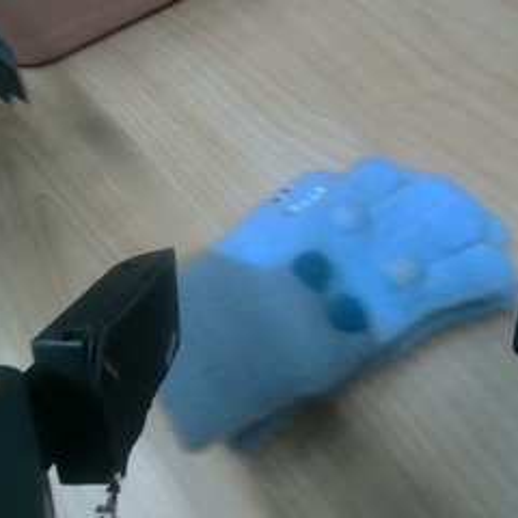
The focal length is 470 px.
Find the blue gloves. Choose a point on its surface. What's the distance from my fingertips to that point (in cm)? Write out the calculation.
Where the fingertips would meet: pixel (338, 286), depth ≈ 11.2 cm
Blue gloves: pixel (352, 290), depth ≈ 16.1 cm
Ahead = object depth - fingertip depth = 16.1 - 11.2 = 4.9 cm
Right of the fingertips ≈ 0.9 cm
Down from the fingertips ≈ 0.4 cm
Total distance = √(ahead² + right² + down²) = √(4.9² + 0.9² + 0.4²) = 5.0 cm
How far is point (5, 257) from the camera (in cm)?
19.8
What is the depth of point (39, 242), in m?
0.201
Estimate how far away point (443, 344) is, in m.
0.165
